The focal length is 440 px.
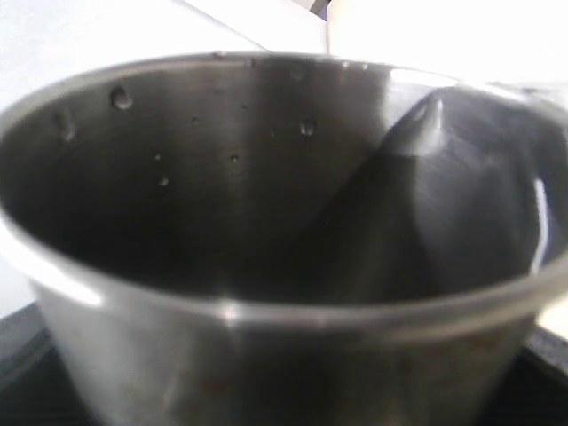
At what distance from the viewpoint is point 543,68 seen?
319 millimetres

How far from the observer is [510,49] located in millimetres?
357

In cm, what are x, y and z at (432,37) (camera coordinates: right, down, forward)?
(16.4, -16.9, 48.0)

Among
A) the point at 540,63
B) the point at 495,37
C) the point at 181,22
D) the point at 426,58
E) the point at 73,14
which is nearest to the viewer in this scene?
the point at 540,63

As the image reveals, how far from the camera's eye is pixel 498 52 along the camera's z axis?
1.213ft

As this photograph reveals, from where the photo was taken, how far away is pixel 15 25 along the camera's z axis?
521 mm

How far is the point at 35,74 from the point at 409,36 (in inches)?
17.18

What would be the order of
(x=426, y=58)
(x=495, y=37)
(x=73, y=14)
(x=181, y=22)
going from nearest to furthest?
(x=495, y=37), (x=426, y=58), (x=73, y=14), (x=181, y=22)

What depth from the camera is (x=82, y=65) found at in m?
0.537

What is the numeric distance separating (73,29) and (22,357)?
591mm

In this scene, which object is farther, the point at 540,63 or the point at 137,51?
the point at 137,51

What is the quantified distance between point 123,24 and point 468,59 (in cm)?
45.6

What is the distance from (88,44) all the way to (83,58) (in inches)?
1.04

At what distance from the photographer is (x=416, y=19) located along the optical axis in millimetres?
529

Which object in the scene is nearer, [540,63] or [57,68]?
[540,63]

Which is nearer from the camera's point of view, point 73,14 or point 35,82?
point 35,82

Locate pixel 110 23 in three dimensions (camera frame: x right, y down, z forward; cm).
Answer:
(-23.4, -23.1, 60.1)

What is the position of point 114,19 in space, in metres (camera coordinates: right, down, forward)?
(-0.232, -0.240, 0.608)

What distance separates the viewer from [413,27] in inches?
20.94

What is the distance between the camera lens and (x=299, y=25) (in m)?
0.809

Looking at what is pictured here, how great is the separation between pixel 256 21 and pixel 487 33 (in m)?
0.444

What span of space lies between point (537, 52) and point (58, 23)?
0.533 metres

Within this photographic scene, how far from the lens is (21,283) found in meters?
0.375
